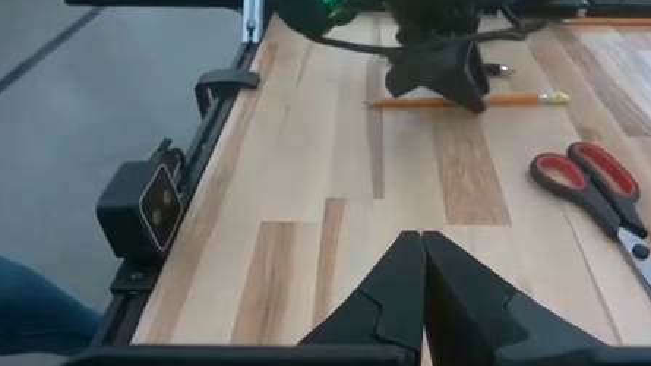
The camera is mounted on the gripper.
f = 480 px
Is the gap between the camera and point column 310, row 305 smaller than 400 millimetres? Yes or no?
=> Yes.
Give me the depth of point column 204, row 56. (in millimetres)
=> 2546 millimetres.
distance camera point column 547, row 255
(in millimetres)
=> 303 millimetres.
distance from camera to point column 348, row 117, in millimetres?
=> 440 millimetres.
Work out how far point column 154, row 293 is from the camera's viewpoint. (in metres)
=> 0.298 metres.
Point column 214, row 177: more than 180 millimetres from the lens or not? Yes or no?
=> Yes.
